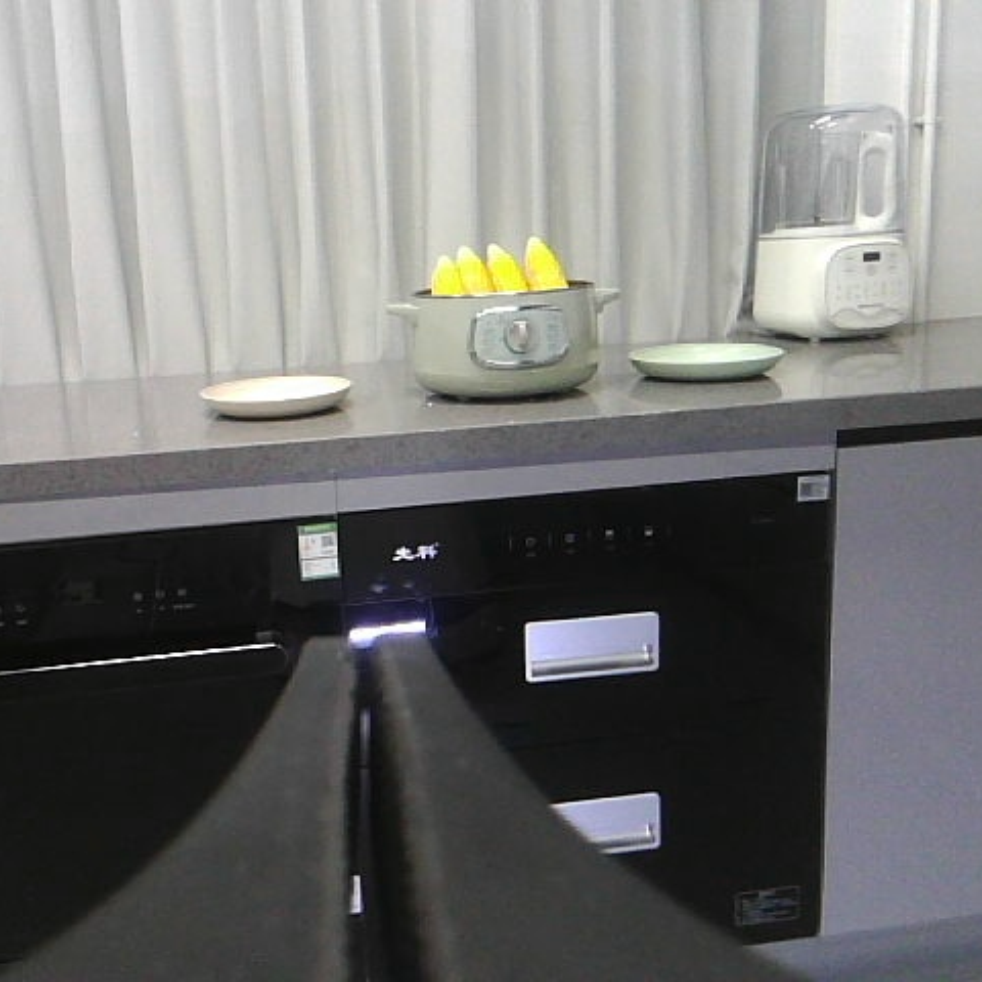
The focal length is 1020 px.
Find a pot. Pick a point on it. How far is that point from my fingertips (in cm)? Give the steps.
Where the fingertips would meet: at (361, 701), depth: about 12.0 cm
Pot: at (494, 346), depth: about 129.9 cm
Ahead = object depth - fingertip depth = 129.9 - 12.0 = 117.9 cm
Right of the fingertips: about 17.2 cm
Down from the fingertips: about -15.9 cm
Total distance = sqrt(ahead^2 + right^2 + down^2) = sqrt(117.9^2 + 17.2^2 + (-15.9)^2) = 120.2 cm
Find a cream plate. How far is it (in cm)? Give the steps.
Location: (330, 389)
Edge pixels: (208, 402), (346, 391)
Size in the image = sqrt((346 - 208)^2 + (402 - 391)^2) = 138 px
Real size: about 17.0 cm
Distance from the camera = focal length * real size / size in the image = 1020 * 17.0 / 138 = 125.7 cm
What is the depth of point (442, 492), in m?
1.141
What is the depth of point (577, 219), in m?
1.833
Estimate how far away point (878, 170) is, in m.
1.630
